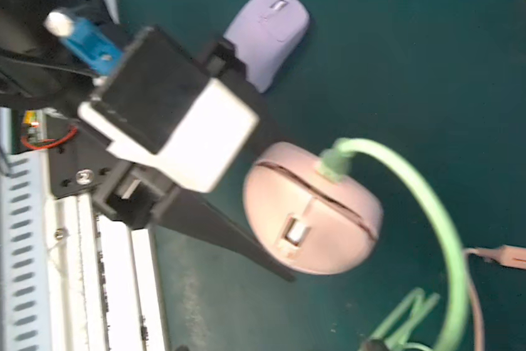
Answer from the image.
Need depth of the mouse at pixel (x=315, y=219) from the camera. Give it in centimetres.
18.4 cm
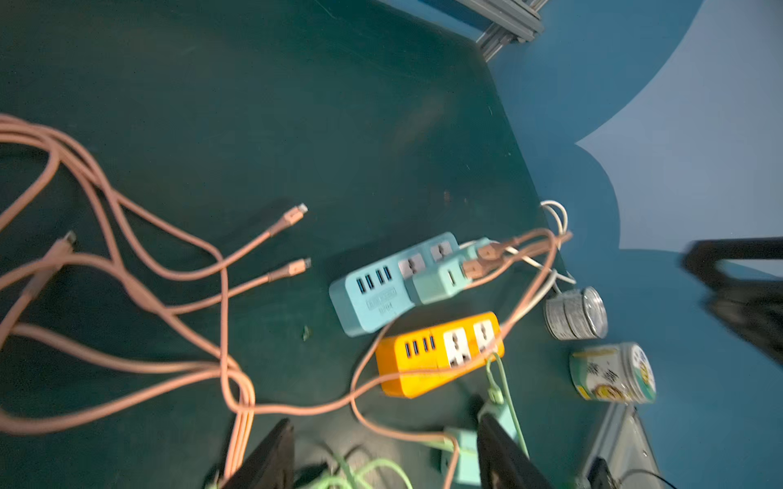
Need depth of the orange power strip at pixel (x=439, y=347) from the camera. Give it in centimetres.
26.1 cm
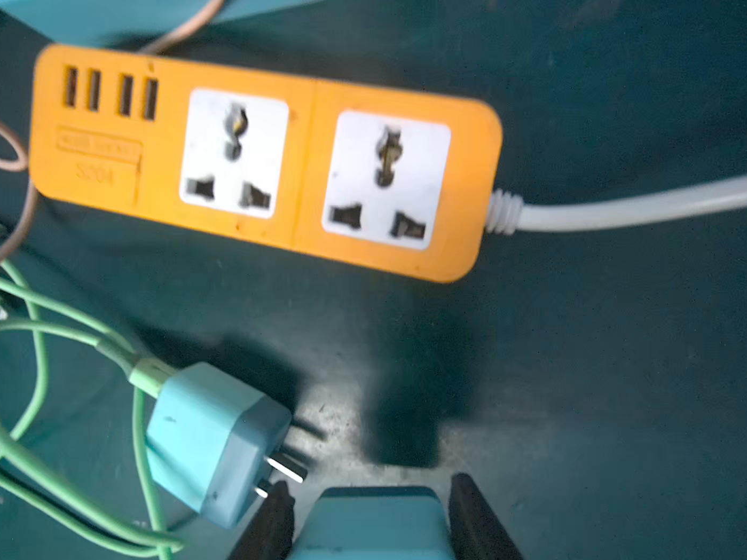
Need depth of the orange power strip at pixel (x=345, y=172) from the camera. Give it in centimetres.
11.3 cm
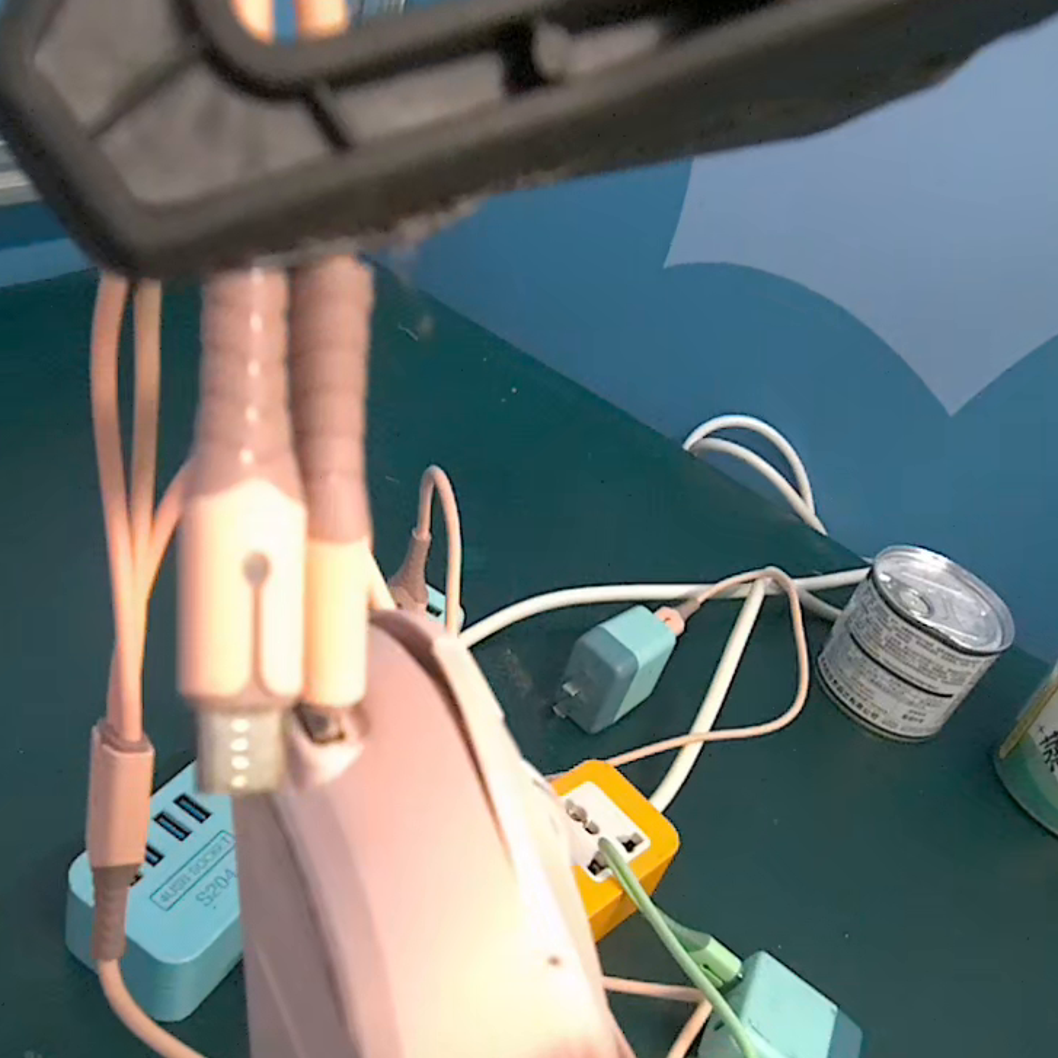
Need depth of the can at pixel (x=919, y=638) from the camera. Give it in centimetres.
45.7 cm
